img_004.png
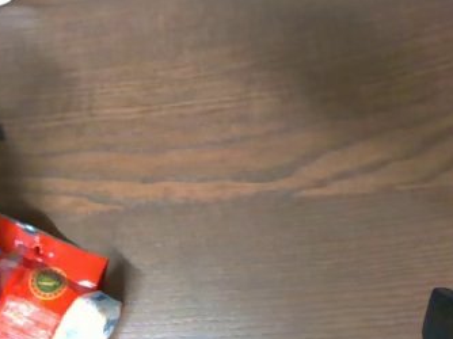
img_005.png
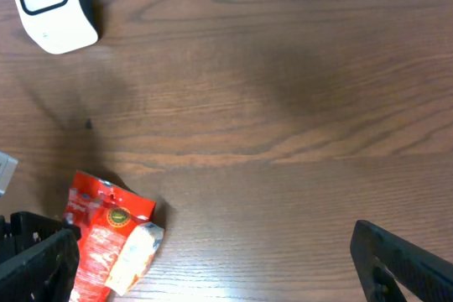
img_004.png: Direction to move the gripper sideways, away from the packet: right.
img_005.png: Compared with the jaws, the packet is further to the left in the image.
